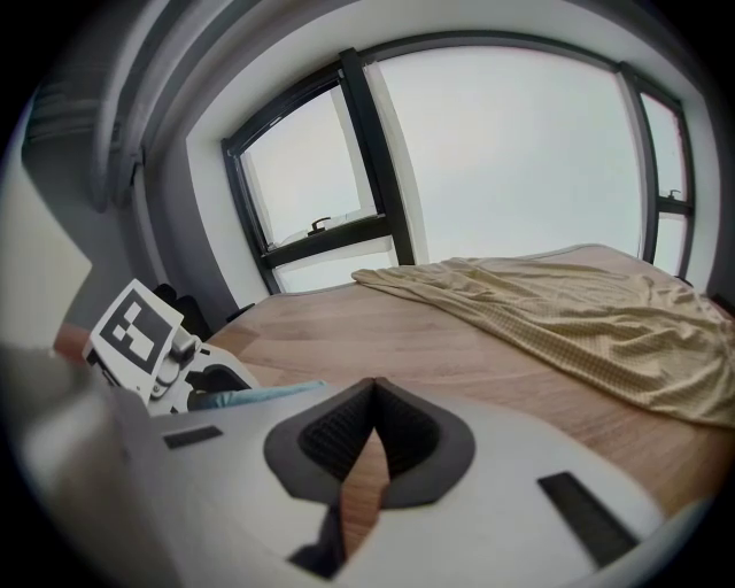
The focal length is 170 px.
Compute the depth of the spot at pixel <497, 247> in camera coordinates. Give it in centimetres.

73.4

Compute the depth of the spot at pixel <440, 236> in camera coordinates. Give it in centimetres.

79.4

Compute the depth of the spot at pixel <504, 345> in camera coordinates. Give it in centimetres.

19.0

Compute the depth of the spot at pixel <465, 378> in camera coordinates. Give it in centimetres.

17.1

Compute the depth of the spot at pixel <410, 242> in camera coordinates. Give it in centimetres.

74.8

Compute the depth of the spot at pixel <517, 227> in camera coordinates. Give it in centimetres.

66.6

